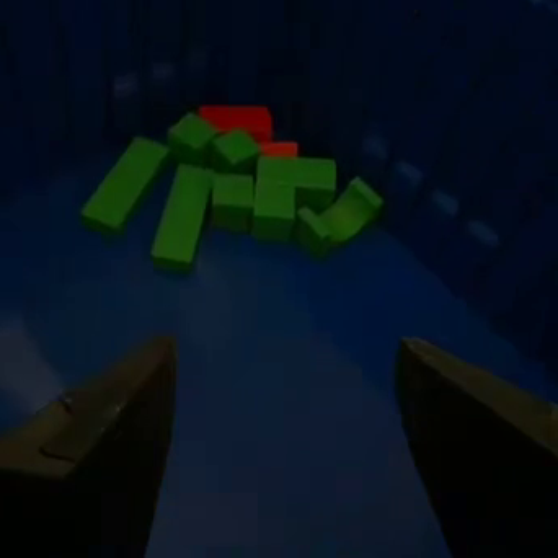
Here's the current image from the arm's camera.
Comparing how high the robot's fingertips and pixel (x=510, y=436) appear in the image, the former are higher.
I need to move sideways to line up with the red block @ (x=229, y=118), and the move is 0.6 inches left.
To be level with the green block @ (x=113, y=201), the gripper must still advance 11.1 inches.
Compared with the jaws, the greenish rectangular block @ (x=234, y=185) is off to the left.
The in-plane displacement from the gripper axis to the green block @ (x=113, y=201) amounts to 3.9 inches left and 1.4 inches down.
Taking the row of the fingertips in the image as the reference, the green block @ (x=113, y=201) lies above it.
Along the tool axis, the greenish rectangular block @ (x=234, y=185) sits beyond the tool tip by 11.5 inches.
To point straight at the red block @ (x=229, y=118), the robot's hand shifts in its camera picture up.
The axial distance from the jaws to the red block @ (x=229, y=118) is 14.3 inches.
